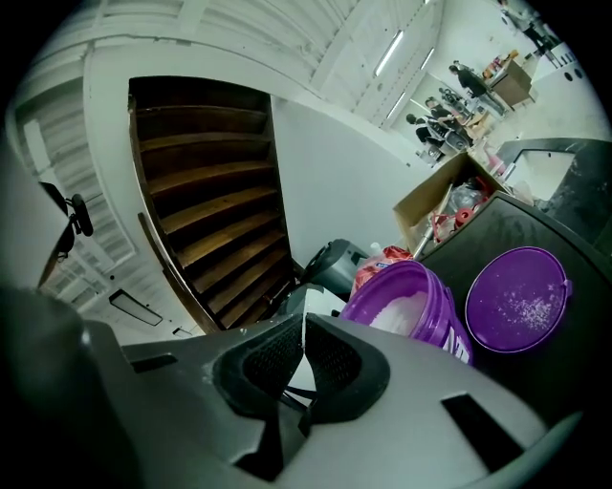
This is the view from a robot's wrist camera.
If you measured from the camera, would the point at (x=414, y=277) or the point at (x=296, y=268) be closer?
the point at (x=414, y=277)

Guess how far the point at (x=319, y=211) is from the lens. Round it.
1.5 m

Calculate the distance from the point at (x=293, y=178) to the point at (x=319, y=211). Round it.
0.5 m

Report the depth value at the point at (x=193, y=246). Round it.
1.0 m

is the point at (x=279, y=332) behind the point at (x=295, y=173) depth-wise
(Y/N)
N

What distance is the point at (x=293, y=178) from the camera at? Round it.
1.5 m

